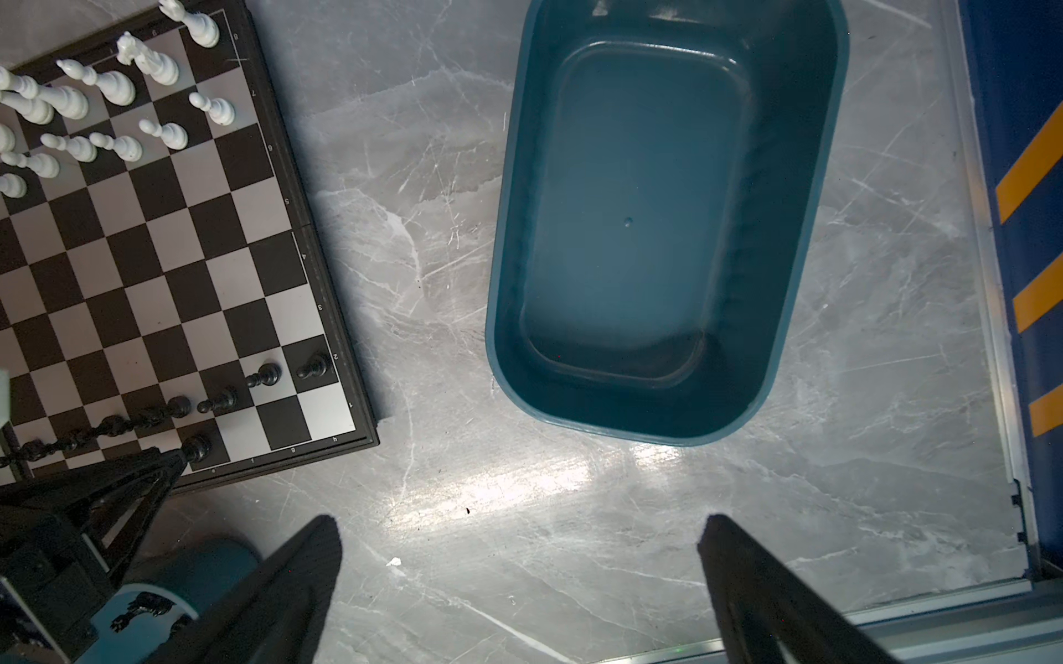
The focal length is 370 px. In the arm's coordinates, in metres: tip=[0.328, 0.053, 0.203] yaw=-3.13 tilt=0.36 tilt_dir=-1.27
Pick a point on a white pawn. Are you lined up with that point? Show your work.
White pawn: pixel (219, 109)
Going straight down, the gripper lands at: (542, 362)
Error right in the picture: about -0.217 m
Error up in the picture: about 0.165 m
Picture right, in the arm's axes = (cos(yaw), sin(yaw)) = (cos(-3.13), sin(-3.13)) = (-1.000, -0.012)
Picture up, in the arm's axes = (-sin(yaw), cos(yaw)) = (0.012, -1.000)
Move = error right * picture right + error up * picture up = -0.217 * (-1.000, -0.012) + 0.165 * (0.012, -1.000) = (0.219, -0.162) m
Goal = tip + move = (0.328, 0.053) + (0.219, -0.162) = (0.547, -0.109) m
Distance to move = sqrt(0.219^2 + (-0.162)^2) = 0.272 m
Lined up (within 0.02 m)? 0.272 >= 0.02, so no
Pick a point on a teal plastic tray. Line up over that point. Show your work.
Teal plastic tray: pixel (677, 102)
Going straight down, the gripper lands at: (542, 362)
Error right in the picture: about 0.091 m
Error up in the picture: about 0.169 m
Picture right, in the arm's axes = (cos(yaw), sin(yaw)) = (cos(-3.13), sin(-3.13)) = (-1.000, -0.012)
Picture up, in the arm's axes = (-sin(yaw), cos(yaw)) = (0.012, -1.000)
Move = error right * picture right + error up * picture up = 0.091 * (-1.000, -0.012) + 0.169 * (0.012, -1.000) = (-0.089, -0.170) m
Goal = tip + move = (0.328, 0.053) + (-0.089, -0.170) = (0.239, -0.117) m
Distance to move = sqrt((-0.089)^2 + (-0.170)^2) = 0.192 m
Already lined up (within 0.02 m)? 0.192 >= 0.02, so no
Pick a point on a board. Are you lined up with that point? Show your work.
Board: pixel (164, 273)
Going straight down, the gripper lands at: (542, 362)
Error right in the picture: about -0.280 m
Error up in the picture: about 0.062 m
Picture right, in the arm's axes = (cos(yaw), sin(yaw)) = (cos(-3.13), sin(-3.13)) = (-1.000, -0.012)
Picture up, in the arm's axes = (-sin(yaw), cos(yaw)) = (0.012, -1.000)
Move = error right * picture right + error up * picture up = -0.280 * (-1.000, -0.012) + 0.062 * (0.012, -1.000) = (0.281, -0.059) m
Goal = tip + move = (0.328, 0.053) + (0.281, -0.059) = (0.609, -0.006) m
Distance to move = sqrt(0.281^2 + (-0.059)^2) = 0.287 m
Lined up (within 0.02 m)? 0.287 >= 0.02, so no
